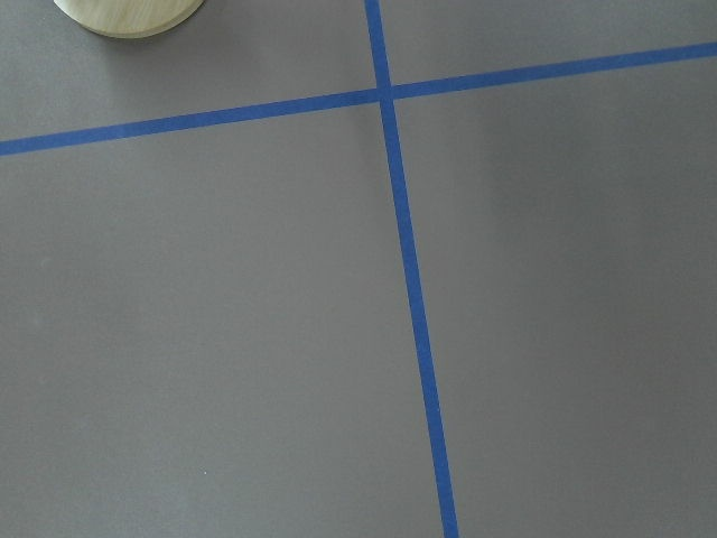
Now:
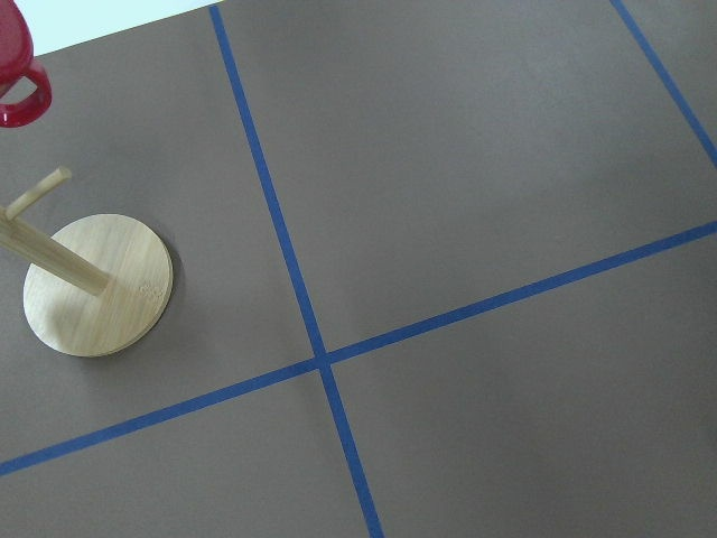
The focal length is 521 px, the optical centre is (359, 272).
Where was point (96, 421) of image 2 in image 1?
[118, 114]
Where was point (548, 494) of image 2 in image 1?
[603, 278]
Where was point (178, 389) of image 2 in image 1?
[215, 95]
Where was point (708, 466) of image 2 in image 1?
out of view
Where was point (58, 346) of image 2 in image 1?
[77, 16]
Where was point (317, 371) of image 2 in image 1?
[377, 104]
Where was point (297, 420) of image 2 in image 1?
[347, 154]
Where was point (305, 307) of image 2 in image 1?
[374, 27]
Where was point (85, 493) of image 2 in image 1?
[102, 189]
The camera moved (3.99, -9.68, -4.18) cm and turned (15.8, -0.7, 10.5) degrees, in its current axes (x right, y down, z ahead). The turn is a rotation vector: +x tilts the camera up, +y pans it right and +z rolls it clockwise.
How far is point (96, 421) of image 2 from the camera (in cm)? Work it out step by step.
Same point in image 1: (118, 114)
Lens distortion: small
With the camera's turn undone = (118, 114) rotated by (-15.8, 0.7, -10.5) degrees = (122, 306)
Shift in y = 306 - 421 = -115 px
Pixels from centre = 306 - 272 = 34 px
Depth = (focal length * move down - pixels from centre * move ahead) / shift = (521 * (-9.68) - 34 * (-4.18)) / (-115) = (-5043.28 - (-142.12)) / (-115) = -4901.16 / (-115) = 42.6 cm
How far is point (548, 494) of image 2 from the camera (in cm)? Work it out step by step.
Same point in image 1: (603, 278)
Lens distortion: small
With the camera's turn undone = (603, 278) rotated by (-15.8, 0.7, -10.5) degrees = (629, 378)
Shift in y = 378 - 494 = -116 px
Pixels from centre = 378 - 272 = 106 px
Depth = (focal length * move down - pixels from centre * move ahead) / shift = (521 * (-9.68) - 106 * (-4.18)) / (-116) = (-5043.28 - (-443.08)) / (-116) = -4600.2 / (-116) = 39.7 cm
